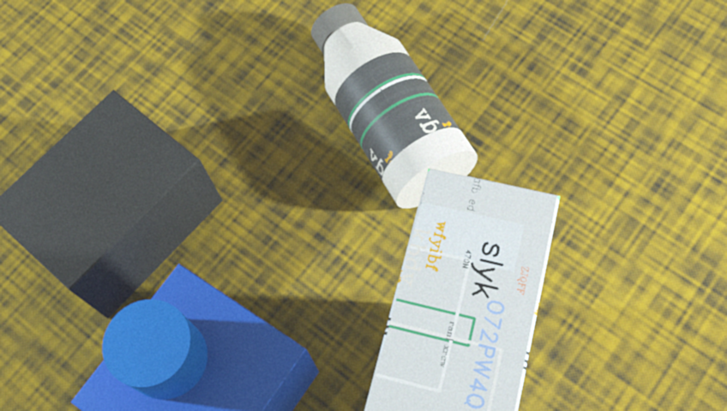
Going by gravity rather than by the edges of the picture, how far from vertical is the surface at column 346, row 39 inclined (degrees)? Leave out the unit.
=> 61
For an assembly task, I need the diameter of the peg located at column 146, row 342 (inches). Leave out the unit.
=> 1.5
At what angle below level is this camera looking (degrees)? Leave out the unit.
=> 67
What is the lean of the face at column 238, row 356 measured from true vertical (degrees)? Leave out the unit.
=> 90
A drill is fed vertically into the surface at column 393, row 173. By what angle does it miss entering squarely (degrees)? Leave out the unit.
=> 57
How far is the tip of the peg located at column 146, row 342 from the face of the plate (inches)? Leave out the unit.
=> 1.2
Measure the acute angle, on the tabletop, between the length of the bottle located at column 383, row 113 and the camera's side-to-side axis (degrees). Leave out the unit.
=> 61
